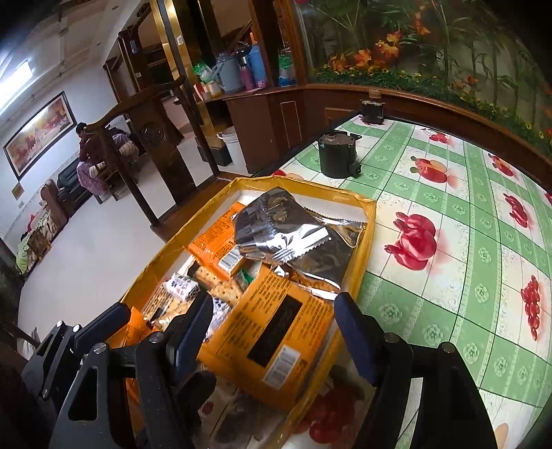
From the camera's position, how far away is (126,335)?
148mm

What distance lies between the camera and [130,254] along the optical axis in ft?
4.985

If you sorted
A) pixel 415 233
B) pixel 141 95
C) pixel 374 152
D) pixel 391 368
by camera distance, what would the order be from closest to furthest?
pixel 391 368
pixel 415 233
pixel 374 152
pixel 141 95

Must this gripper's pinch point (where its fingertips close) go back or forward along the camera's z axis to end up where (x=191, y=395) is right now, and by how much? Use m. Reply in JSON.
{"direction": "back", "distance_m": 0.057}

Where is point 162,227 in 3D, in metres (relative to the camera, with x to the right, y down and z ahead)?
(-0.442, -0.043, 0.769)

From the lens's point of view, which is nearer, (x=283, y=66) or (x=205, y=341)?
(x=205, y=341)

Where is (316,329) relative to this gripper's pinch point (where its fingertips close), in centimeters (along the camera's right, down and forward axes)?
(3.2, 3.2, 1.9)

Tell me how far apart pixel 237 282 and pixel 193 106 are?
7.027 ft

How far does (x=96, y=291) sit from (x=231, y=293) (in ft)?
6.302

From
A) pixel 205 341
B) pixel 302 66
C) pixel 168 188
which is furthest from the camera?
pixel 302 66

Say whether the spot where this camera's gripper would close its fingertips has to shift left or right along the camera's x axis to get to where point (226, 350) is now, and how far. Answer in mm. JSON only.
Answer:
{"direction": "left", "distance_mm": 32}

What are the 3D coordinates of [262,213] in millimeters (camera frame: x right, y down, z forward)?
(-9, -22, 186)

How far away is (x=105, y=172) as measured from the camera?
211.0cm

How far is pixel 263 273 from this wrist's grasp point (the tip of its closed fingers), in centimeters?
4.5

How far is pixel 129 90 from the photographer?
2676mm

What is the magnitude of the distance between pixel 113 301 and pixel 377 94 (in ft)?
6.131

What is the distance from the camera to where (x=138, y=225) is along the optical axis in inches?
69.80

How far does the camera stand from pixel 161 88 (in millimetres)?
589

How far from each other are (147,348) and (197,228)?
0.194 metres

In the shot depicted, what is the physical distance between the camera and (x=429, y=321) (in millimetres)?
145

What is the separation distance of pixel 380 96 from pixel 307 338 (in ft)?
1.847

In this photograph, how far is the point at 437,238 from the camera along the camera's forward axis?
19.8 cm

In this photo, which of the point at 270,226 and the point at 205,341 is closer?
the point at 205,341

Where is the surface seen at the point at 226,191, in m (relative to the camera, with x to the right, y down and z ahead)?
(-0.062, -0.062, 0.272)

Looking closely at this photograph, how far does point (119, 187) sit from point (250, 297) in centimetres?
338.2

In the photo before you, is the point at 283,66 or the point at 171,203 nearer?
the point at 283,66

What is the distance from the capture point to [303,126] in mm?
1335
